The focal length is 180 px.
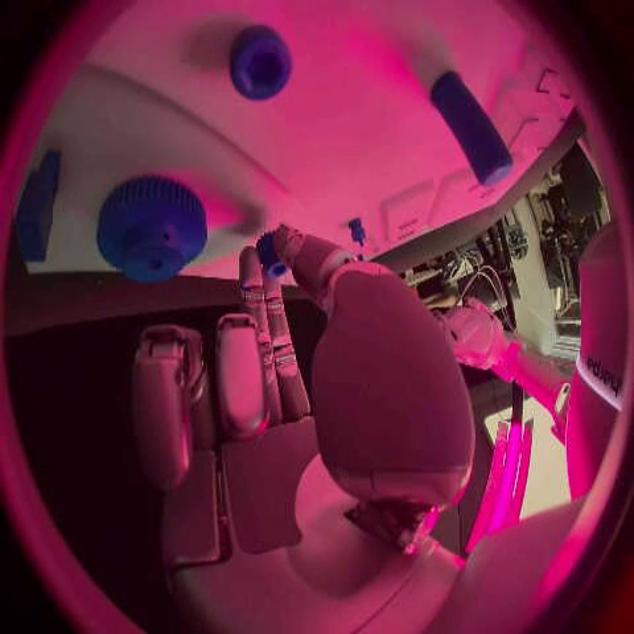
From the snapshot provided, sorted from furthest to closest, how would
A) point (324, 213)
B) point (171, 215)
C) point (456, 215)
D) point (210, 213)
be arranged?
1. point (456, 215)
2. point (324, 213)
3. point (210, 213)
4. point (171, 215)

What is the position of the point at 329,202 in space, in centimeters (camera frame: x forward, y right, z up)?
(12.3, 1.4, 6.8)

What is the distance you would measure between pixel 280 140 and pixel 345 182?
0.181 ft

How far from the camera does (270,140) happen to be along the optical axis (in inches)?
2.45

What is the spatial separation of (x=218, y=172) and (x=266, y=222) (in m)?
0.06

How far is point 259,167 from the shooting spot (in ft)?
0.25

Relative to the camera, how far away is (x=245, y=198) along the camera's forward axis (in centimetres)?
9.3

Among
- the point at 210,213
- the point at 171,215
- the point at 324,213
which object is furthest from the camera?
the point at 324,213

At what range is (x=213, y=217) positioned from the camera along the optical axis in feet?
0.31

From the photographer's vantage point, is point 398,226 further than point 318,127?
Yes

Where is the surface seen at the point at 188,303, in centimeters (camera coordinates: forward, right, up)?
(21.4, -17.0, 1.5)

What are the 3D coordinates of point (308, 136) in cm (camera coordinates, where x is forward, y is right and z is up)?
(6.6, -0.1, 6.6)

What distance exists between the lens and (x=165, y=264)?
74 millimetres

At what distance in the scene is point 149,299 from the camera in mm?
160

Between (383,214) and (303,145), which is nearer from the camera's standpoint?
(303,145)

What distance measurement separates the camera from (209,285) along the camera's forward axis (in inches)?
7.95

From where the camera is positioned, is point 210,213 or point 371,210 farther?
point 371,210

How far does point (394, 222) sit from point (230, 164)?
0.16 m

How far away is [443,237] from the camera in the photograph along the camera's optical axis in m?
0.32

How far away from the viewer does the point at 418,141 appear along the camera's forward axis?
0.08 meters

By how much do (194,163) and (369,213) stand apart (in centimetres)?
14.4

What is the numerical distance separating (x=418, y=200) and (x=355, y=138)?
107mm
